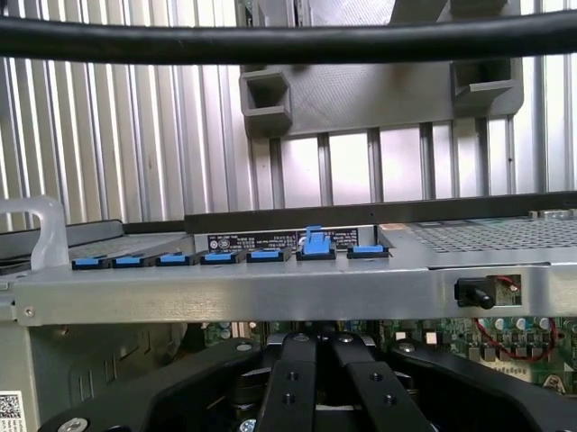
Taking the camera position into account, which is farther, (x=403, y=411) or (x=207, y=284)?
(x=207, y=284)

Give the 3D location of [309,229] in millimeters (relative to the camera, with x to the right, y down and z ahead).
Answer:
(10, 4, 165)

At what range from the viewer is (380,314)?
116mm

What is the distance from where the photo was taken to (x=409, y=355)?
0.106 m

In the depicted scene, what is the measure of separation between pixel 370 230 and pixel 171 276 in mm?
171

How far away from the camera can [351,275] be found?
117 millimetres

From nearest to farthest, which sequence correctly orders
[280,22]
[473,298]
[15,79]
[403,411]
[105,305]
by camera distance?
1. [403,411]
2. [473,298]
3. [105,305]
4. [280,22]
5. [15,79]

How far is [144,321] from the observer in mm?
130

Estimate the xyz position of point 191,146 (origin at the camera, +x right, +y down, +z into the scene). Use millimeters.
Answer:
(-82, -63, 301)

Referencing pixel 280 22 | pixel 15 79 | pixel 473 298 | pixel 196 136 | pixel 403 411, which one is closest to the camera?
pixel 403 411

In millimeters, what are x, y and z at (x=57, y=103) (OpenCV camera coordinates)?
(-209, -107, 319)

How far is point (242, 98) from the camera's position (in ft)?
0.816

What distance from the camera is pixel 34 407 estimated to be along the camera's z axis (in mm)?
145

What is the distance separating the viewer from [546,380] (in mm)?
250

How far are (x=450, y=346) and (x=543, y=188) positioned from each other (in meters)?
0.136

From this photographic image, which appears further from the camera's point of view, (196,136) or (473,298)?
(196,136)

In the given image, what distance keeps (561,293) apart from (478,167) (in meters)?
0.184

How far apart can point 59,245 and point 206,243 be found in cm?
12.5

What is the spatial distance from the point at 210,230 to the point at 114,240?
0.075 m

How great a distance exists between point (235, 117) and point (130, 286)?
198mm

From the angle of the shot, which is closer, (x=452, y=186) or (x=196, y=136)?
(x=452, y=186)

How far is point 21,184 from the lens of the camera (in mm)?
330

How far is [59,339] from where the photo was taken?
15.7 centimetres
